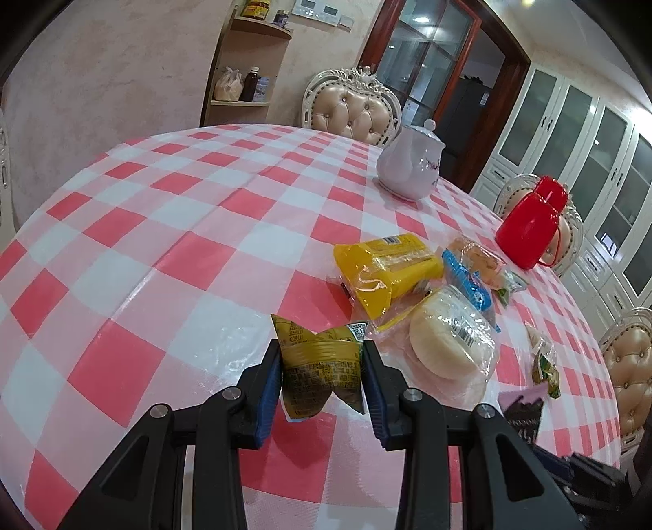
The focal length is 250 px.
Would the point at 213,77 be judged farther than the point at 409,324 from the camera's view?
Yes

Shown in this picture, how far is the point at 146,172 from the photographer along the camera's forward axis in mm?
261

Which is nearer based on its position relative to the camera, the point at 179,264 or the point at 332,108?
the point at 179,264

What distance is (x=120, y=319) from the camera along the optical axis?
12.6 centimetres

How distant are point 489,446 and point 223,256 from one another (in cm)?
20.9

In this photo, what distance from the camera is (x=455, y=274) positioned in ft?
0.71

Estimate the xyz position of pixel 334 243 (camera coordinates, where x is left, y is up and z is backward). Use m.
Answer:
(-0.014, 0.039, -0.259)

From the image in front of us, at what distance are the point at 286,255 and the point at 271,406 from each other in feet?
0.51

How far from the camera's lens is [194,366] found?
127 millimetres

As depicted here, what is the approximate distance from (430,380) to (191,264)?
206 mm

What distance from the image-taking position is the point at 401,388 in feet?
0.27

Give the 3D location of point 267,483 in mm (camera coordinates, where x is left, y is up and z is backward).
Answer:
(27, -101, -93)

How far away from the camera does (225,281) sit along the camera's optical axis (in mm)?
180

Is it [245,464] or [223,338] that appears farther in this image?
[223,338]

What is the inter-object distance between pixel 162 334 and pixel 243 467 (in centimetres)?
9.3

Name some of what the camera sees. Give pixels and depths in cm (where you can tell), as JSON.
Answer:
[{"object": "wrapped cake slice", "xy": [481, 261], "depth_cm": 27.4}, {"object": "yellow packet", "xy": [387, 268], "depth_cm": 18.1}, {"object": "blue packet", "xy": [468, 281], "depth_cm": 20.6}, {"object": "corner shelf", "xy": [248, 61]}, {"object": "red flask", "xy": [529, 224], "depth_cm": 40.8}, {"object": "green snack packet", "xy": [321, 362], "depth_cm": 9.7}]

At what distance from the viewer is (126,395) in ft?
0.32

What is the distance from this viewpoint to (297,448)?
11.2 cm
